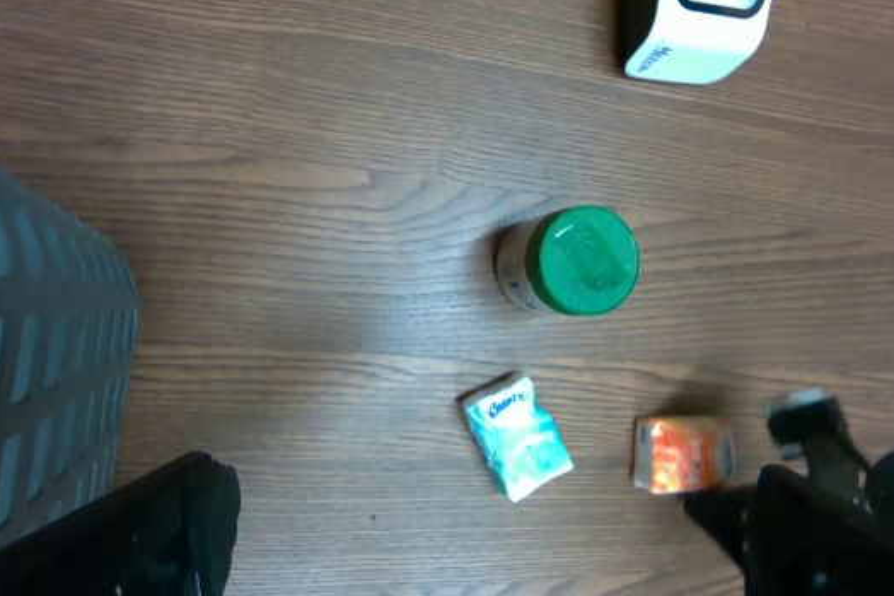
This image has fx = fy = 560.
Q1. After spinning the image half a turn, is the orange packet @ column 683, row 456 on the right-hand side?
A1. no

Q2. Would the claim 'the teal pouch sits to the left of the orange packet @ column 683, row 456 from the camera's view' be a mistake?
A2. no

